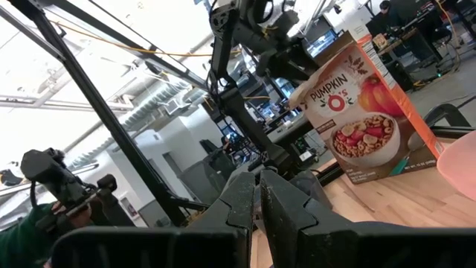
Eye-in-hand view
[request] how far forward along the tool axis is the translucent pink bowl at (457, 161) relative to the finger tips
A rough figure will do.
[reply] 246 mm
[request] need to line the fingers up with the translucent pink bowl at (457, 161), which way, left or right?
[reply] right
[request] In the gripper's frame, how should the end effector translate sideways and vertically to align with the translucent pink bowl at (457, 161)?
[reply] 342 mm to the right, 115 mm down
